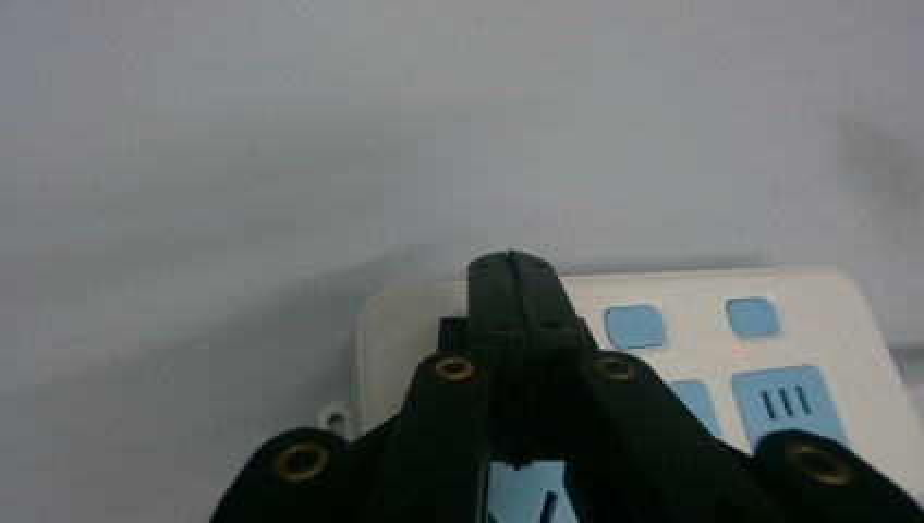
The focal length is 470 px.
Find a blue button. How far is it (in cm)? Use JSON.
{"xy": [633, 321], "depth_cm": 13.0}
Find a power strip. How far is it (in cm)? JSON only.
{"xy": [759, 338], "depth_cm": 13.8}
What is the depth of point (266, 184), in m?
0.15
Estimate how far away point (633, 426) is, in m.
0.06
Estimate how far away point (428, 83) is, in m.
0.18
